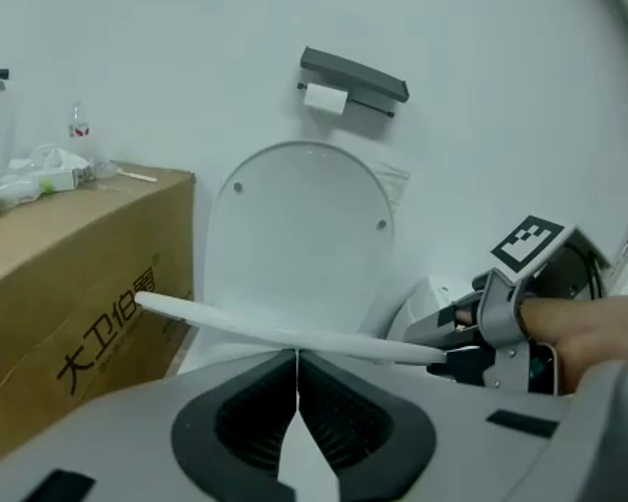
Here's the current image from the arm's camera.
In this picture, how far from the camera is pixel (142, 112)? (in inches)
19.1 in
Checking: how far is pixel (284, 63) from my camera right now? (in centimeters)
46.7 cm
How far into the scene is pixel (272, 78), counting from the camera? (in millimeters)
487 mm
